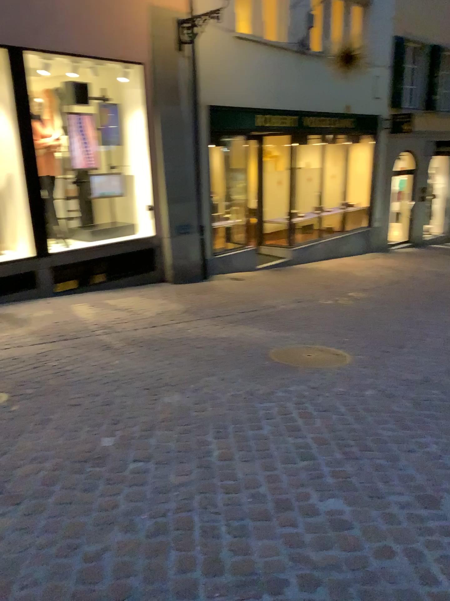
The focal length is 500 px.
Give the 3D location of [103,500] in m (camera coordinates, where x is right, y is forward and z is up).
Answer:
(-0.52, 2.12, -0.88)

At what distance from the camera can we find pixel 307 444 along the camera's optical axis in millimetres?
2658

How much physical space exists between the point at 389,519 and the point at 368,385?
1568mm

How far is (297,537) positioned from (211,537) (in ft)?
1.10

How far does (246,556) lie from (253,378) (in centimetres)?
189

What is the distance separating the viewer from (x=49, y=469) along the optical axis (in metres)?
2.36

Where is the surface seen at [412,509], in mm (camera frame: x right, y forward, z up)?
(796, 2098, -909)

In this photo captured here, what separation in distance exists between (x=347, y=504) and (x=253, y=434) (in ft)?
2.41

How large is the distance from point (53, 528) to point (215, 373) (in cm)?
194

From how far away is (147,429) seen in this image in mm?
2791

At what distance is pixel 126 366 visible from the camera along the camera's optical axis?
3.92m

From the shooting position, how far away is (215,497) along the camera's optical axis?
215 cm

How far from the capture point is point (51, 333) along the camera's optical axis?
4.93m

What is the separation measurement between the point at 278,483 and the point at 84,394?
1.58 metres

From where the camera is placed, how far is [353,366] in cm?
398

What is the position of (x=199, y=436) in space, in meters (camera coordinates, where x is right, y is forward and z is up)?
(-0.14, 2.71, -0.78)

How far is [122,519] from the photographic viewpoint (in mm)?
2000

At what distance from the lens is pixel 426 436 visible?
2.74 metres
